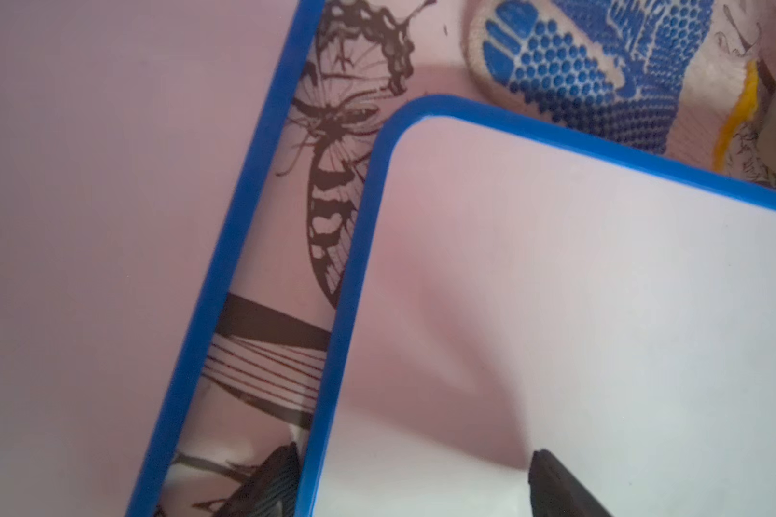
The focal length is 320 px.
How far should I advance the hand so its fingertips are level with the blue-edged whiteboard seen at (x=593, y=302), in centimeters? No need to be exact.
2 centimeters
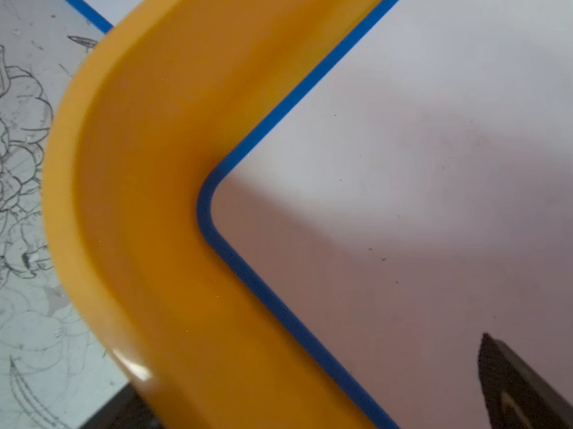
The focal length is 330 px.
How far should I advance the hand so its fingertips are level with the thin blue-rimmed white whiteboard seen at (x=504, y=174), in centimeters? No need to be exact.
8 centimeters
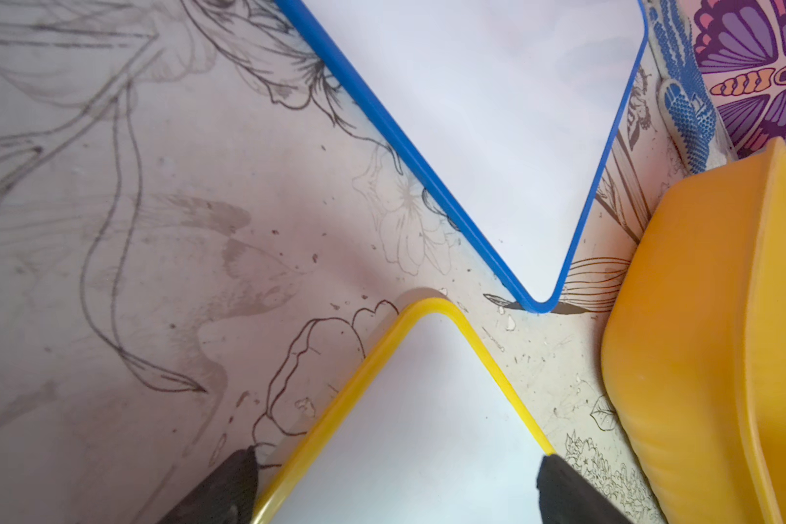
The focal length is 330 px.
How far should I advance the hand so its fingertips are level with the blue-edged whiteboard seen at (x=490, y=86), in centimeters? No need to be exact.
12 centimeters
